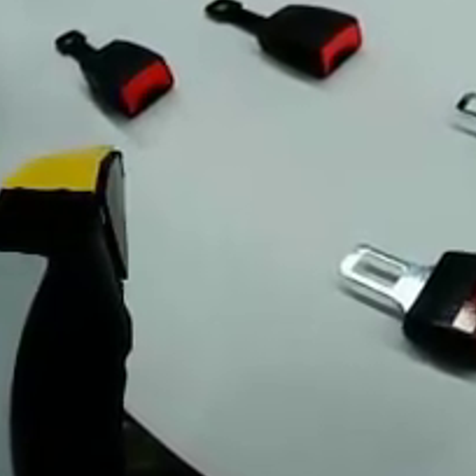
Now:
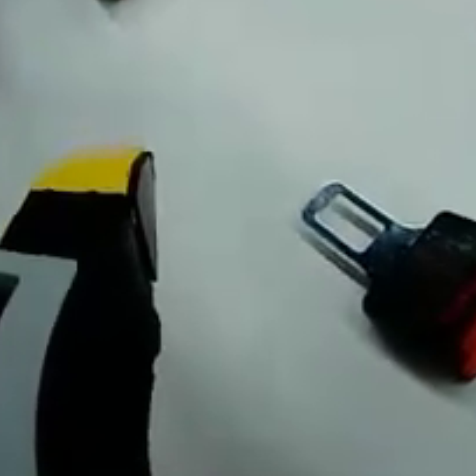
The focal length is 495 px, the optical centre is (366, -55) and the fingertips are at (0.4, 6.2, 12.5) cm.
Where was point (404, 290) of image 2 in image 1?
[429, 310]
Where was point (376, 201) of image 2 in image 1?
[395, 252]
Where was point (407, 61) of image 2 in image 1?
[391, 155]
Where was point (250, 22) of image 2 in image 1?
[256, 134]
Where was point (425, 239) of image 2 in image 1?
[438, 271]
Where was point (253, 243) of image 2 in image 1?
[301, 298]
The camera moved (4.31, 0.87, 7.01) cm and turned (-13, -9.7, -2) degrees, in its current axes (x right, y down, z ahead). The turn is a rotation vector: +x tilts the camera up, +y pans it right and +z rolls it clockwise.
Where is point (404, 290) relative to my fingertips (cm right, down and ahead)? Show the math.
Match in image 1: (429, 310)
Lens distortion: too large to triangulate
Depth by eye ≈ 12.3 cm
Right of the camera ≈ 1.2 cm
Down from the camera ≈ 10.5 cm
From the fingertips = (right, down, depth) - fingertips = (1.2, 10.5, 12.3) - (0.4, 6.2, 12.5) = (0.8, 4.3, -0.2) cm
Would the fingertips close on that exact spot? no
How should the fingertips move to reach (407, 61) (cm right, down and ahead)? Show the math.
Match in image 1: (391, 155)
Lens distortion: large, but it has little effect on this depth
Corrected for the turn = (391, 155) rotated by (13, 9.7, 2) degrees = (467, 37)
Disparity in x = 467 - 407 = 60 px
Pixels from centre = 467 - 366 = 101 px
Depth = (focal length × move right - pixels from centre × move ahead) / disparity = (495 × 4.31 - 101 × 7.01) / 60 = (2133.45 - 708.01) / 60 = 1425.44 / 60 = 23.8 cm
Right of the camera ≈ 2.0 cm
Down from the camera ≈ 5.7 cm
From the fingertips = (right, down, depth) - fingertips = (2.0, 5.7, 23.8) - (0.4, 6.2, 12.5) = (1.6, -0.5, 11.3) cm
Would the fingertips close on that exact spot? no
